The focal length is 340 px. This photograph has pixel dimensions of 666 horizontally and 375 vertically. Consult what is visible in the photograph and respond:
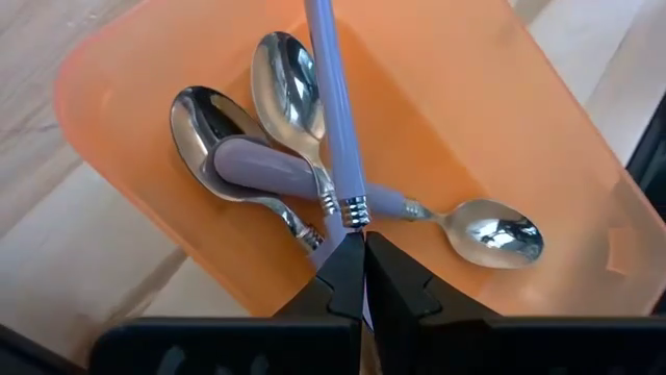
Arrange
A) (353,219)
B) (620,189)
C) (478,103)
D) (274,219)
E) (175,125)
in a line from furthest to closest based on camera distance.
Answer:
(620,189)
(478,103)
(274,219)
(175,125)
(353,219)

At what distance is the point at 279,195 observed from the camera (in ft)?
0.49

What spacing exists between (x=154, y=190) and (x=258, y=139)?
49mm

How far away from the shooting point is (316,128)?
0.464 feet

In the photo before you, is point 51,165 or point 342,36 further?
point 342,36

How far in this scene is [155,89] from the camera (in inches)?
5.58

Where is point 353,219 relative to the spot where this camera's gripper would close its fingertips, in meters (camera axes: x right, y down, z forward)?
(-0.005, -0.011, -0.009)

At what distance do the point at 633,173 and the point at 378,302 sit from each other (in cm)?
23.5

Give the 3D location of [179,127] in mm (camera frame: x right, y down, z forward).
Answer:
(-61, -24, 131)

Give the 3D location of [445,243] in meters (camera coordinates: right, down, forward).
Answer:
(0.059, 0.028, 0.179)

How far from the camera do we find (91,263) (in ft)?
0.44

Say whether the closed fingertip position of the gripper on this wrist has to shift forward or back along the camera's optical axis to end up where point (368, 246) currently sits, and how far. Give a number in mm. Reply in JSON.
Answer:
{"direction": "back", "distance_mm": 17}

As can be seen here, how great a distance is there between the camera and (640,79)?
0.739 ft

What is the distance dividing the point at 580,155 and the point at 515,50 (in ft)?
0.25

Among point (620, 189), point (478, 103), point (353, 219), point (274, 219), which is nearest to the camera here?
point (353, 219)

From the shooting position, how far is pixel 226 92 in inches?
5.88

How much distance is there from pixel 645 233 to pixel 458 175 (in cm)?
15.0

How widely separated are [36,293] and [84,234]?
27 millimetres

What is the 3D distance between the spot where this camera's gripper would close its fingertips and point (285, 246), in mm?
56

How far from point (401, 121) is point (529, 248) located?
9.3 centimetres

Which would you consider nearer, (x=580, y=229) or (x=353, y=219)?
(x=353, y=219)

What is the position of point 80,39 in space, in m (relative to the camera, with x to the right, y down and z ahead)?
(-0.103, -0.061, 0.135)

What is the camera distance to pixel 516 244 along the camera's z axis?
17.2 cm

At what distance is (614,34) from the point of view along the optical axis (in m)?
0.22

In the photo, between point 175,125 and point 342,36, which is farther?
point 342,36

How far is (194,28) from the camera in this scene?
14.7 cm

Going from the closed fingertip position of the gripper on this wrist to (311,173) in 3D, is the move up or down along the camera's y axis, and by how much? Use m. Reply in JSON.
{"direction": "up", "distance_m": 0.026}
